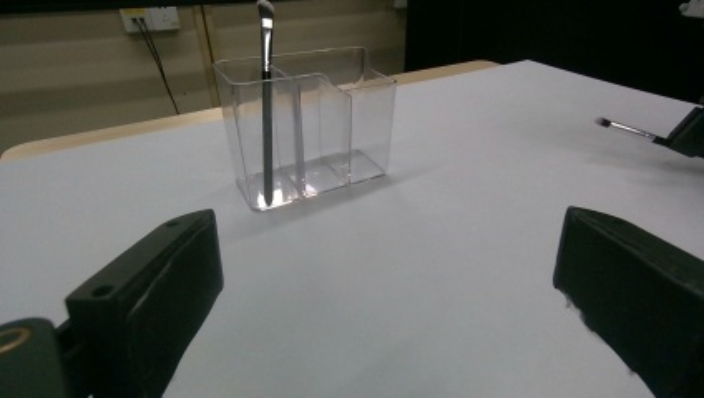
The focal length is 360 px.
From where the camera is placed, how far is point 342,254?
248 millimetres

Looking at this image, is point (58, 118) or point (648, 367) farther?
point (58, 118)

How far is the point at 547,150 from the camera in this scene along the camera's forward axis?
1.252 feet

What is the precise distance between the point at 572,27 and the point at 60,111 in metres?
1.663

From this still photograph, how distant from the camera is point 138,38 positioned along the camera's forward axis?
123.1cm

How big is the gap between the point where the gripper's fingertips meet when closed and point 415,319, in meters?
0.114

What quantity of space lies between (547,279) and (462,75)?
44.5 cm

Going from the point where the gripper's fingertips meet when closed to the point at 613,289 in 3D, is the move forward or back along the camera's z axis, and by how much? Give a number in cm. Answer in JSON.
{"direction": "back", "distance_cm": 4.1}

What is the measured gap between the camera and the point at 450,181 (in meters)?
0.328

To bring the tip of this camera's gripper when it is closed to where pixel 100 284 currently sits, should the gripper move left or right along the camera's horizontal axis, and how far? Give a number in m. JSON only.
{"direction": "left", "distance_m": 0.051}

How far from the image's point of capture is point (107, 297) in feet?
0.180

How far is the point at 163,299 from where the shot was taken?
65 mm

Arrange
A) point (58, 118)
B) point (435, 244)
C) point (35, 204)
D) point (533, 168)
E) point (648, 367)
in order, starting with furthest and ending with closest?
point (58, 118) > point (533, 168) > point (35, 204) > point (435, 244) > point (648, 367)

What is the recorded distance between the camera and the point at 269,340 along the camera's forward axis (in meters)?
0.193

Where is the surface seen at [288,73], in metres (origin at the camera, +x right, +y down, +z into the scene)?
(-0.052, -0.101, 0.290)

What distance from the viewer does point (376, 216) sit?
0.283 m

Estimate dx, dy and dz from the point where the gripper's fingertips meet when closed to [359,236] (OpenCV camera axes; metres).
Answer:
(-0.005, 0.020, 0.150)

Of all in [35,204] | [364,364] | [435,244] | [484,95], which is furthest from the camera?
[484,95]

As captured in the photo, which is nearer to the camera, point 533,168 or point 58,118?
point 533,168

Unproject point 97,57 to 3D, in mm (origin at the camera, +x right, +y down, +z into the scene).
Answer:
(-850, -473, 1188)

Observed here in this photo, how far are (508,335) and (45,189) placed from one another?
0.372m

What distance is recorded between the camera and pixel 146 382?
61mm

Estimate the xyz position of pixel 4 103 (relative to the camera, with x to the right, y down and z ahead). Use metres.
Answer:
(-1.078, -0.296, 1.109)

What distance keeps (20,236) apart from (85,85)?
1.228 m

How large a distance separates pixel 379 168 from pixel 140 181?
212mm

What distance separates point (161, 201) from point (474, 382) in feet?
0.856

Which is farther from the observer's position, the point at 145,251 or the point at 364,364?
the point at 364,364
